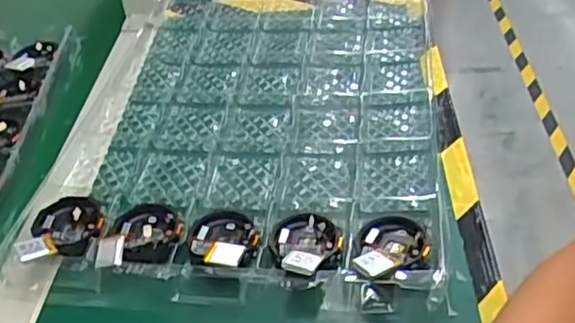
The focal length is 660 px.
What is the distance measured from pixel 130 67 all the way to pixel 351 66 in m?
0.217

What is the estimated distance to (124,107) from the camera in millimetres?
607

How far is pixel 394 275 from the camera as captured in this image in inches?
16.09

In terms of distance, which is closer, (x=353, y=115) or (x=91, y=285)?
(x=91, y=285)

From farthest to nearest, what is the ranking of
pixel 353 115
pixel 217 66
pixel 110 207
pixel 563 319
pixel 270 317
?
pixel 217 66 → pixel 353 115 → pixel 110 207 → pixel 270 317 → pixel 563 319

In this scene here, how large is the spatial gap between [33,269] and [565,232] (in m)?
1.323

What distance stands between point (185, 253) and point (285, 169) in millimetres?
112

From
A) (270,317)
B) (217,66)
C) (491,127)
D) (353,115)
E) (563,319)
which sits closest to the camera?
(563,319)

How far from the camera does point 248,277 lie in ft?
1.384

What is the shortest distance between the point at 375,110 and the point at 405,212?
13.2cm

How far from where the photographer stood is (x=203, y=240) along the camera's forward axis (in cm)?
46.1

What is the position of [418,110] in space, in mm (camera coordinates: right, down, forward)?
(115, -44, 575)

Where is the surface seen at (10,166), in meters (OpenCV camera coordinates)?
(-0.227, 0.004, 0.548)

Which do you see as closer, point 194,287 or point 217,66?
point 194,287

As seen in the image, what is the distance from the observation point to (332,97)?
603mm

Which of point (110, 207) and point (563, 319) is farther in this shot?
point (110, 207)

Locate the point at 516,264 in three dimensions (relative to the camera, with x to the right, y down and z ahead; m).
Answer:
(0.476, 0.214, 1.370)

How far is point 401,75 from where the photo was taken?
621 mm

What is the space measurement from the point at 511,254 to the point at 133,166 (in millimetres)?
1079

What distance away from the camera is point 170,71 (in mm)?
653

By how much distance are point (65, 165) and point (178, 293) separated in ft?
0.577

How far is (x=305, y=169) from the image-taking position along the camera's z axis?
0.526m

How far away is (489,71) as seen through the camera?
2.162 metres
